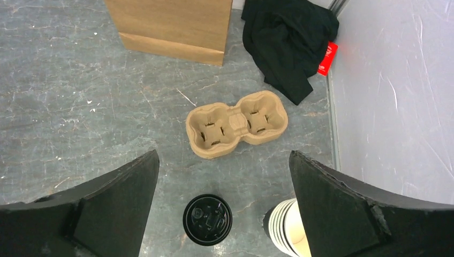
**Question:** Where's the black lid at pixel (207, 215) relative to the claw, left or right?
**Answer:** Left, as far as I can tell.

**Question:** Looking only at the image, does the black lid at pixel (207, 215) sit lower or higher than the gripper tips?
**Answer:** The black lid at pixel (207, 215) is lower in the image.

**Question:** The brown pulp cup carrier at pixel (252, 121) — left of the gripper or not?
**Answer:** no

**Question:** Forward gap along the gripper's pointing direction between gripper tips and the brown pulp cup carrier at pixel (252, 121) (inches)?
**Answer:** The brown pulp cup carrier at pixel (252, 121): 10.6 inches.

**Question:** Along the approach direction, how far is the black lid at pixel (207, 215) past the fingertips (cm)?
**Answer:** Around 6.8 centimeters to go.

